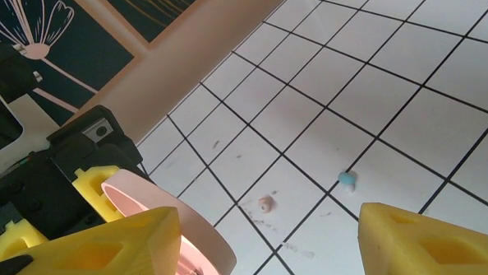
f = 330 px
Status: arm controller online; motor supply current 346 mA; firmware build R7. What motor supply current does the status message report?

346 mA

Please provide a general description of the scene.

Two yellow gripper fingers extend over a white tiled surface with dark lines, on which a small light blue object and a small pinkish object rest. A pink, rounded object and black equipment appear at the lower left. Dark panels with light floral line artwork are visible at the upper left.

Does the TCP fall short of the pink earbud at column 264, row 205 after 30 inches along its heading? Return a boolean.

false

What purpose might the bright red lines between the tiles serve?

The lines between the tiles are black, not red.

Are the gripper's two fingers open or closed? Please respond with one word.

Open

